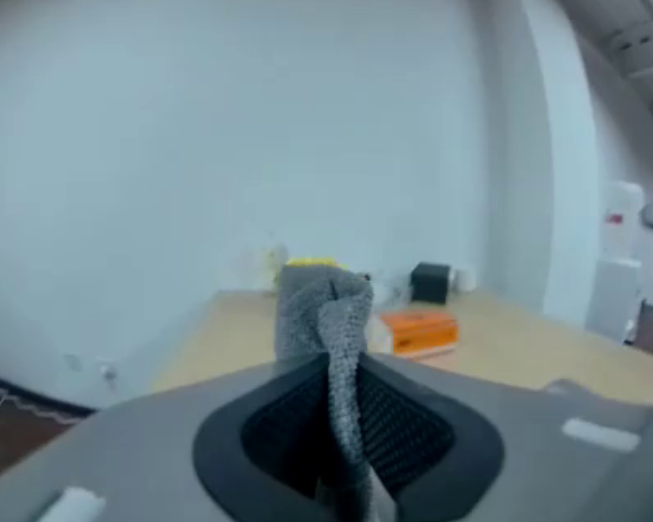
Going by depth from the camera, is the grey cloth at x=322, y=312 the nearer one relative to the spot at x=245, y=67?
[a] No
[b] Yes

b

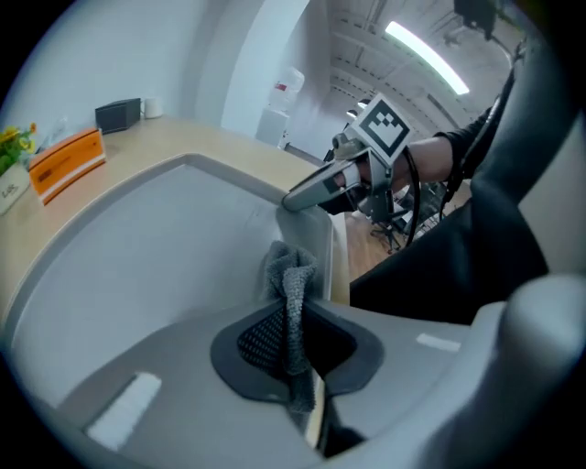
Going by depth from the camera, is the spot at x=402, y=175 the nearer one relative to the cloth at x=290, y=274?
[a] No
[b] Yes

a

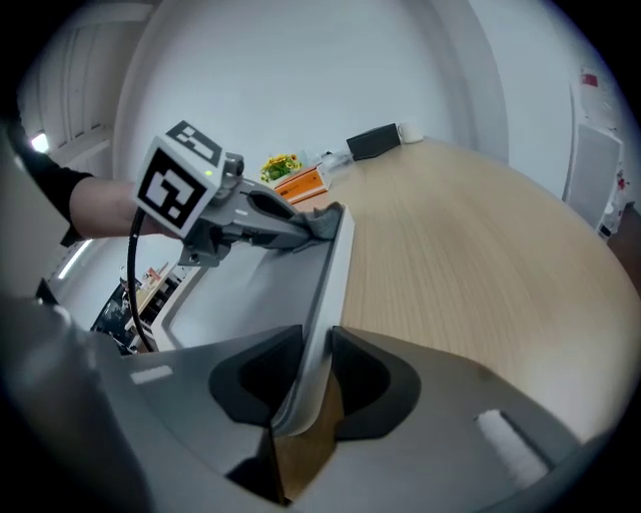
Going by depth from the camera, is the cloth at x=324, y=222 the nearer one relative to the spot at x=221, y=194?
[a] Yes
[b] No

b

